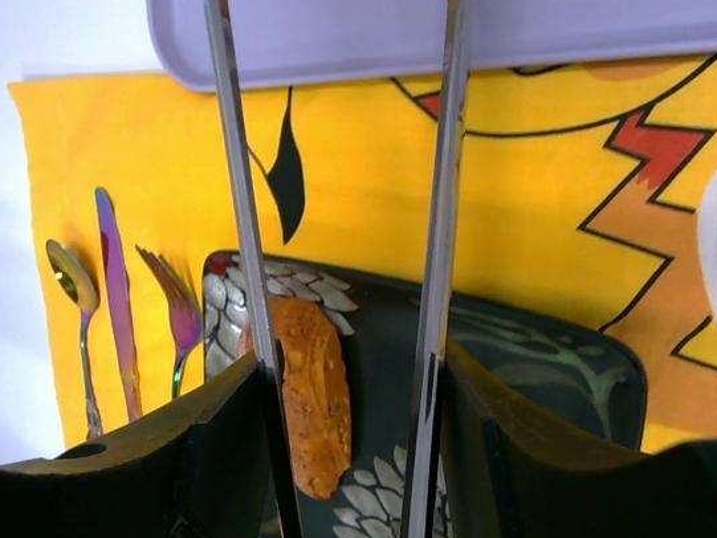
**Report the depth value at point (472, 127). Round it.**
about 7 in

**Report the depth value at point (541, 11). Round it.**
about 7 in

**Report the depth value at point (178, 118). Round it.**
about 10 in

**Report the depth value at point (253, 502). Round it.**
about 4 in

